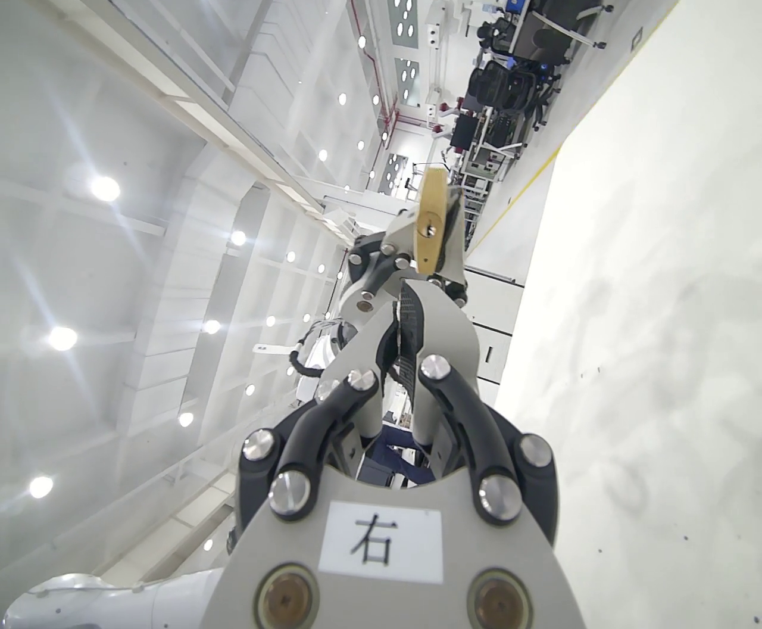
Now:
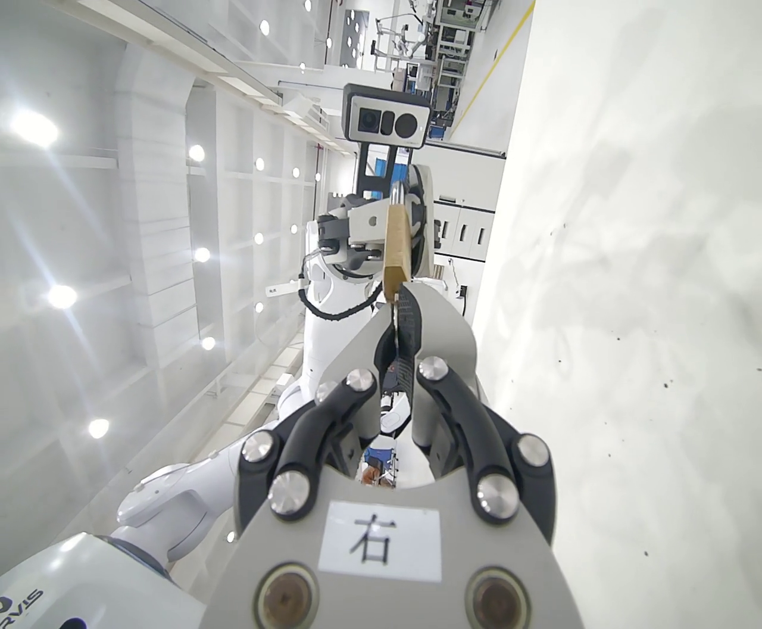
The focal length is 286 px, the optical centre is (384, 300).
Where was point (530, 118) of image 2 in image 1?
[556, 254]
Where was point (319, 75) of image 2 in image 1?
[359, 196]
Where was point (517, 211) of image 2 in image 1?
[543, 344]
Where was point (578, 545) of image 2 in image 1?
out of view
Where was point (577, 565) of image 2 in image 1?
out of view
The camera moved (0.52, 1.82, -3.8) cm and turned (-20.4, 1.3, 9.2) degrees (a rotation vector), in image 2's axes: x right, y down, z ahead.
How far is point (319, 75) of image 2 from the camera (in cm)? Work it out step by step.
In image 1: (359, 196)
Lens distortion: too large to triangulate
Estimated depth ≈ 438.7 cm
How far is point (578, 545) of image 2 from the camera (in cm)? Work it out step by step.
In image 1: out of view, so can't triangulate
Estimated depth ≈ 19.3 cm
